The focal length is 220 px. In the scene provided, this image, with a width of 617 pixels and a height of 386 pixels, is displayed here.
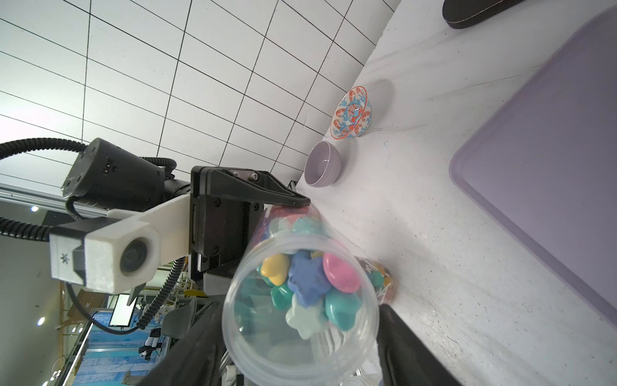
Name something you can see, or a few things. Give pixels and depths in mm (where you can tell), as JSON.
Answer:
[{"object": "patterned bowl", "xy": [352, 111], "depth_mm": 540}, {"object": "lilac bowl", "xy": [321, 169]}]

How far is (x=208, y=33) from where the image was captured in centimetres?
51.8

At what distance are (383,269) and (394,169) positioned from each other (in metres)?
0.18

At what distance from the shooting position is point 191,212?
19.1 centimetres

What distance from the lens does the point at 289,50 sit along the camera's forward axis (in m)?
0.58

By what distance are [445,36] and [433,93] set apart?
10.6 centimetres

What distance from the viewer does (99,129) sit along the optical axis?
22.25 inches

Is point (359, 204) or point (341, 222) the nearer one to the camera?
point (359, 204)

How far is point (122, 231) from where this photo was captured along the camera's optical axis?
0.12 meters

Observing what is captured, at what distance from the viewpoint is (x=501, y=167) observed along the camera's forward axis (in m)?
0.27

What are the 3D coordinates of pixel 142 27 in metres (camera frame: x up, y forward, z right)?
(0.347, 0.483, -0.352)

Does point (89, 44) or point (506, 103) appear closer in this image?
point (506, 103)

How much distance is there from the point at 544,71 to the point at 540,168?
0.11 meters

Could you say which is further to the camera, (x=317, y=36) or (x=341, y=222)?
(x=317, y=36)

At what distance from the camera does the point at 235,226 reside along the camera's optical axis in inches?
8.22

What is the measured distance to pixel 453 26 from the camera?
0.37 meters

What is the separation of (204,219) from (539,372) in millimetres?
340

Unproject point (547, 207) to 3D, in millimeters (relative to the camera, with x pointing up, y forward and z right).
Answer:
(-14, 226, 260)
